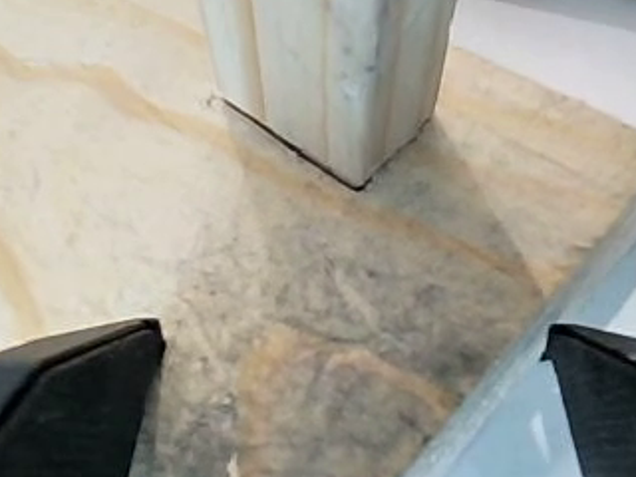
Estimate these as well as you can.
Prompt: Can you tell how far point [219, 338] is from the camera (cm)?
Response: 10.0 cm or so.

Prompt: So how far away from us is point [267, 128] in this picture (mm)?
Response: Roughly 119 mm.

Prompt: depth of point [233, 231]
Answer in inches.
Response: Looks like 4.4 in.

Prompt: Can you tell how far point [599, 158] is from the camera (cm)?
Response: 10.6 cm from the camera.

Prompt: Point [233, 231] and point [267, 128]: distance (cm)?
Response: approx 2.2 cm

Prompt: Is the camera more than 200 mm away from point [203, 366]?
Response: no

